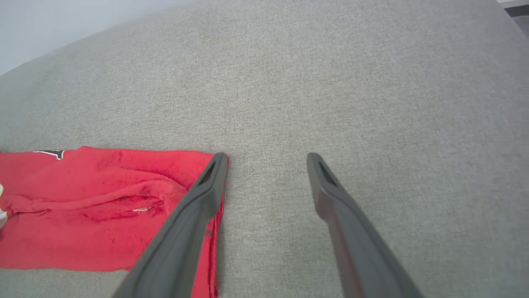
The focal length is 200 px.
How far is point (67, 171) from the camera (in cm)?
23.1
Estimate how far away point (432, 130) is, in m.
0.176
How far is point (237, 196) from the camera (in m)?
0.193
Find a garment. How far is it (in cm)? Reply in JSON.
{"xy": [91, 198], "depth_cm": 21.3}
